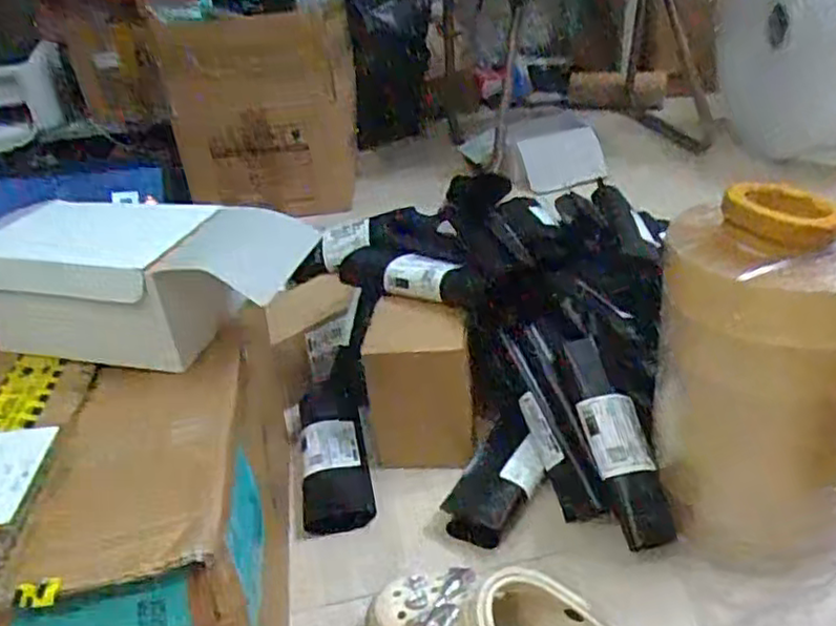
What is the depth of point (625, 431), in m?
0.663
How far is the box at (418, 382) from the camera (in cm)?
77.4
